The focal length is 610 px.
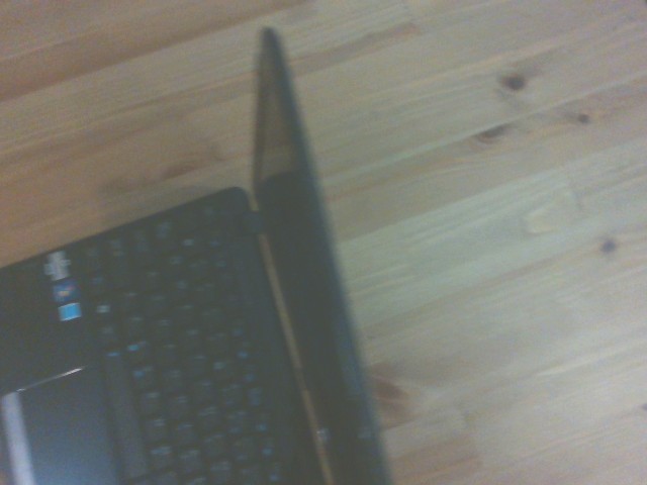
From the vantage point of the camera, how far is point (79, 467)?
0.398m

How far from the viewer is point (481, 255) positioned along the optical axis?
45.4cm

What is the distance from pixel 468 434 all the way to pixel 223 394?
171mm

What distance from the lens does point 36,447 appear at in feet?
1.313

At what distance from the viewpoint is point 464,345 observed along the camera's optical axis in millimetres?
440

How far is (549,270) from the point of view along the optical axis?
17.77 inches

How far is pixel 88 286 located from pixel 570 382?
34.3 centimetres

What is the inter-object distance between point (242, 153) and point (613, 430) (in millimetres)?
332

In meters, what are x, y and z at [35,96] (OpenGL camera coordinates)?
(-0.218, 0.118, -0.473)

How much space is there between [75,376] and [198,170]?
0.557ft

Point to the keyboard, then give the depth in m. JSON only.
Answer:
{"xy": [173, 344], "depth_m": 0.422}

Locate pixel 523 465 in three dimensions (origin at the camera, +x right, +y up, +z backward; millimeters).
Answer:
(139, -148, -423)

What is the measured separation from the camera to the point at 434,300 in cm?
44.7

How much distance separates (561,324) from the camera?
1.454 ft

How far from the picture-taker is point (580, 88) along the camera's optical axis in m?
0.480

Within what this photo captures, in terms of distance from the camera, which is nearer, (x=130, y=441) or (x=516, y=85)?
(x=130, y=441)
